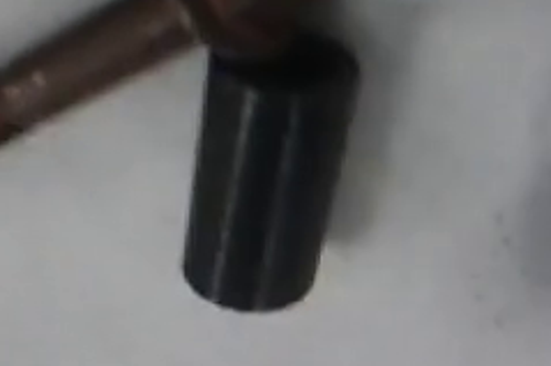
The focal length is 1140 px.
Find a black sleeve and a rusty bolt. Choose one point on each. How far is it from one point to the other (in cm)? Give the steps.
Black sleeve: pixel (268, 173), depth ~ 13.0 cm
Rusty bolt: pixel (81, 56), depth ~ 13.5 cm
Gap across the image ~ 2.7 cm
Depth gap = 13.5 - 13.0 = 0.5 cm
Total distance = sqrt(gap across the image**2 + depth gap**2) = sqrt(2.7**2 + 0.5**2) = 2.7 cm
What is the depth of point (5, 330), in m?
0.182
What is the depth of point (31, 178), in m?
0.164
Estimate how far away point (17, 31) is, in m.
0.151
